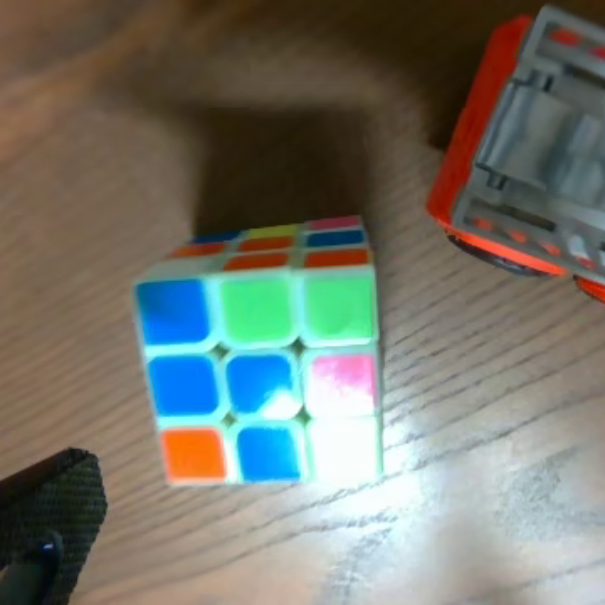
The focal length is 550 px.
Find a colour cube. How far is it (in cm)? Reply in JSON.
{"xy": [254, 303], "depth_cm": 12.4}
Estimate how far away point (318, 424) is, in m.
0.133
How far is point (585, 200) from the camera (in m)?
0.110
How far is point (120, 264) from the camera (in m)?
0.180
